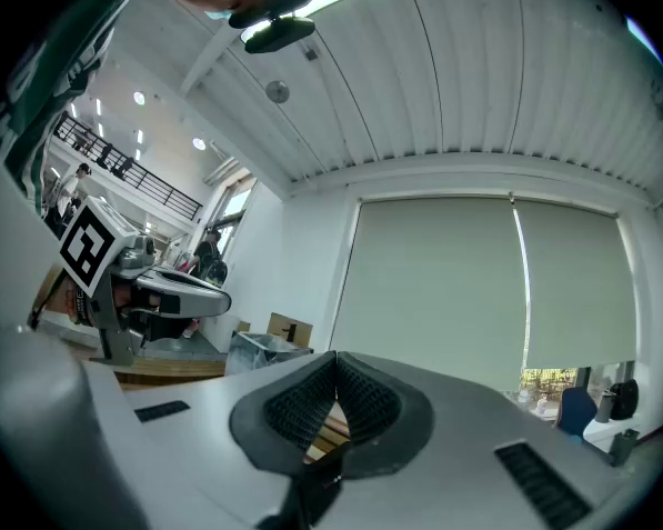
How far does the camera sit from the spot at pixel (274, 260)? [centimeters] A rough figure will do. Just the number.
220
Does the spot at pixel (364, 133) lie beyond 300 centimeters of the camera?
no
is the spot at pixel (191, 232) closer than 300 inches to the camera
yes
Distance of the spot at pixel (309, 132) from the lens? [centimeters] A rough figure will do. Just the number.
164
